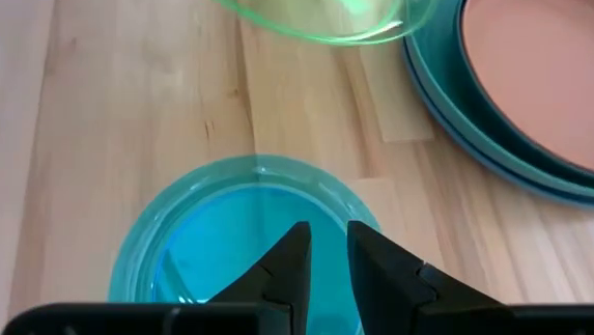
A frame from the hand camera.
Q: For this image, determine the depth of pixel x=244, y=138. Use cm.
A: 23.4 cm
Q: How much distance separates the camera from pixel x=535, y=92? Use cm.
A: 26.3 cm
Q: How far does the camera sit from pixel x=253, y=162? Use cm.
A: 22.6 cm
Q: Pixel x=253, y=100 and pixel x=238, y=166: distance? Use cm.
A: 5.4 cm
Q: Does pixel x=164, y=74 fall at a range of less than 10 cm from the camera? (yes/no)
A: no
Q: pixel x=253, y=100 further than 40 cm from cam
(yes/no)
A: no
